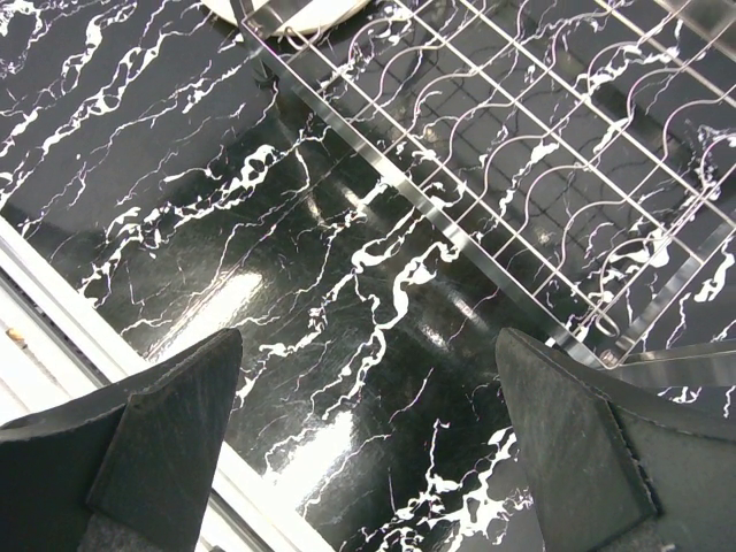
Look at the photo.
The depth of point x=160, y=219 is 38.6 cm.
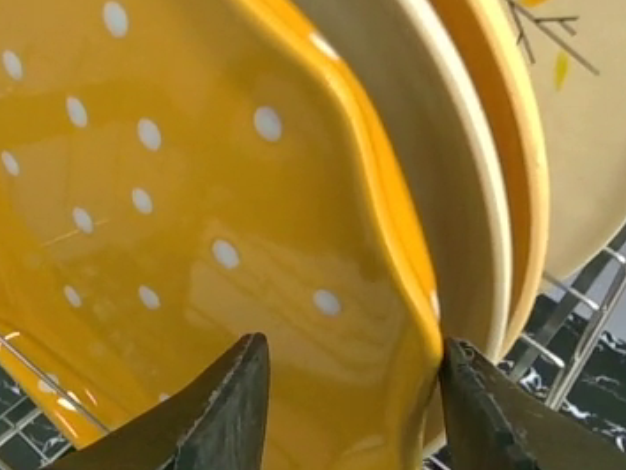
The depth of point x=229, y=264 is 17.5 cm.
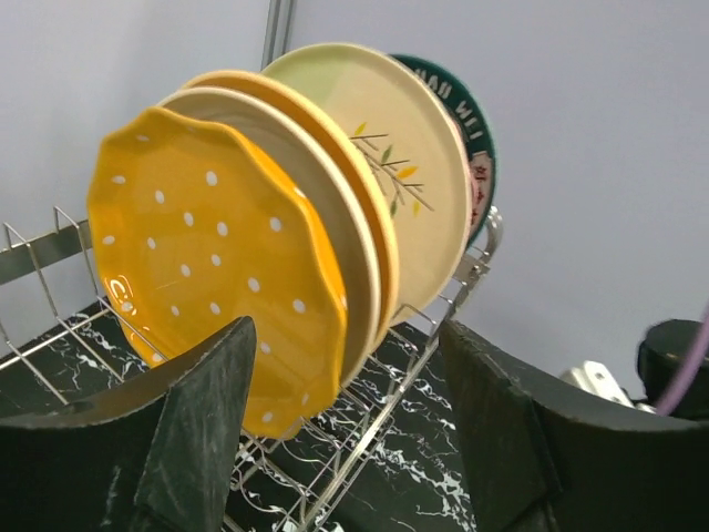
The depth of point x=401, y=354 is 78.3 cm.
